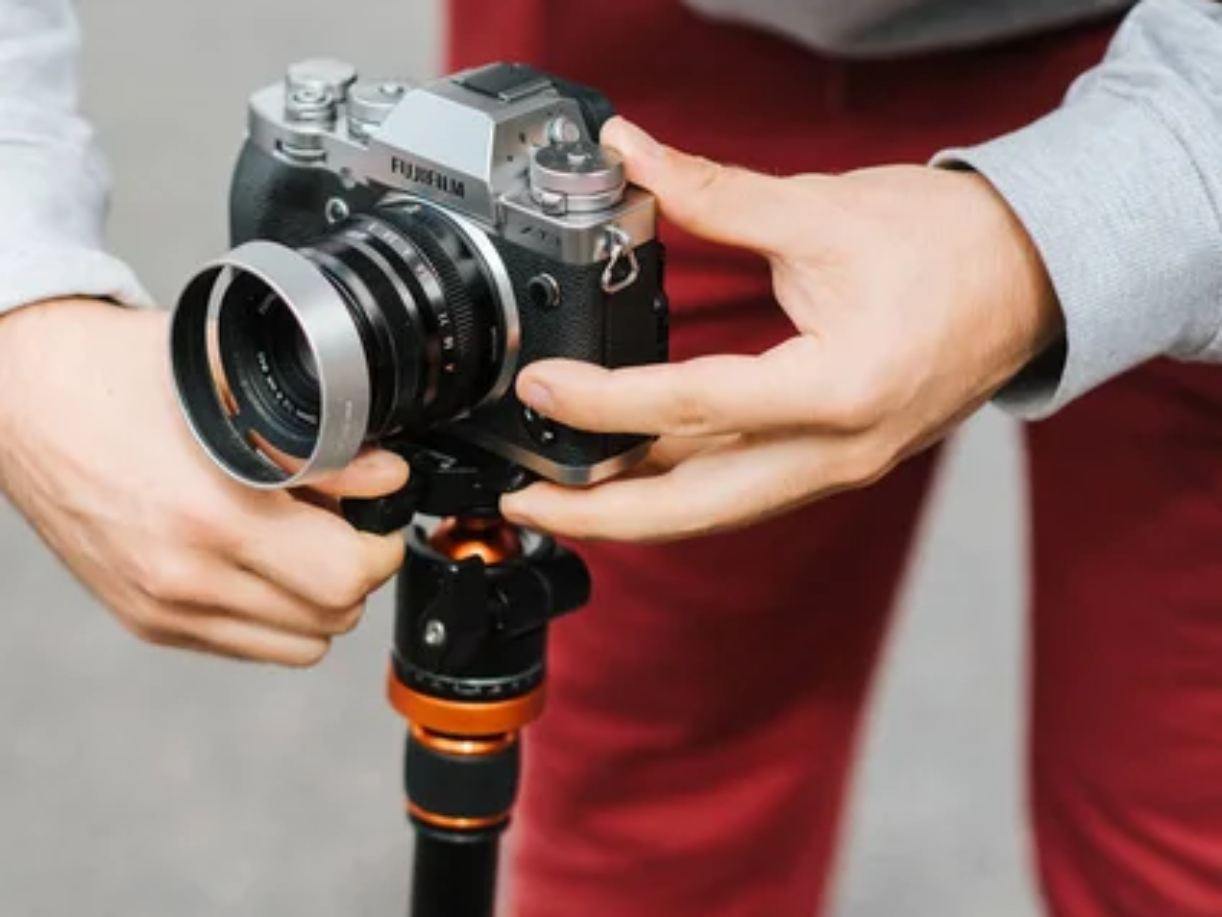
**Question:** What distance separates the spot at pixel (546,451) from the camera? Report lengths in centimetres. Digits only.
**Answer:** 88.5

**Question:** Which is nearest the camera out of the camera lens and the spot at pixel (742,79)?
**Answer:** camera lens

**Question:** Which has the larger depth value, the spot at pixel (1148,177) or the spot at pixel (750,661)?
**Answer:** spot at pixel (750,661)

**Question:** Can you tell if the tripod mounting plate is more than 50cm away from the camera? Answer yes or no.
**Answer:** Yes.

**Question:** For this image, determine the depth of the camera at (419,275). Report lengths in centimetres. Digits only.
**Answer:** 86.2

